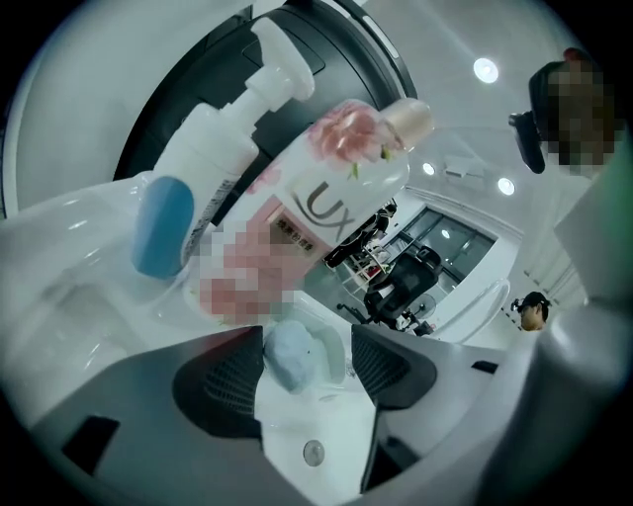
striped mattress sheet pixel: Can't see any striped mattress sheet
